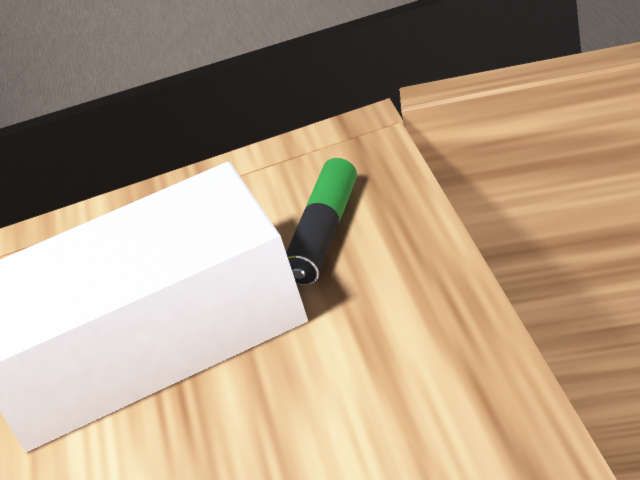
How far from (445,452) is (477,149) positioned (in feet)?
0.474

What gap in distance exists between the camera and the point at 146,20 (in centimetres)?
370.6

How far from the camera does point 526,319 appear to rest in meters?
0.415

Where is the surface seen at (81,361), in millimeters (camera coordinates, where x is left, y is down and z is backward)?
(57, 29, -268)

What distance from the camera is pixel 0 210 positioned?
1317 millimetres

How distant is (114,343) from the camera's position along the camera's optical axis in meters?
0.269

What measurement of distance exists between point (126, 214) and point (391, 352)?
0.079 metres

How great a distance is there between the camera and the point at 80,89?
3.438m

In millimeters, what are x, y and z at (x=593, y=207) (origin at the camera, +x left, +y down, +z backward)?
(-94, -11, -381)

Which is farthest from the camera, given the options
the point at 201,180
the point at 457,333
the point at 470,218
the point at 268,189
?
the point at 470,218

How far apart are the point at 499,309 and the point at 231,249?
0.068 meters

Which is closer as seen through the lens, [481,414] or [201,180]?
[481,414]

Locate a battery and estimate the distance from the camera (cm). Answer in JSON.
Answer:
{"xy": [320, 220], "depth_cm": 30.6}

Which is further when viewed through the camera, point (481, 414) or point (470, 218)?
point (470, 218)

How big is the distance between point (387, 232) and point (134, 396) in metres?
0.083

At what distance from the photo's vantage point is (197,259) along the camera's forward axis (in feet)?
0.886

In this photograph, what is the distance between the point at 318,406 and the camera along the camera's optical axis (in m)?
0.266

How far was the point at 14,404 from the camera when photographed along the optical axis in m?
0.267
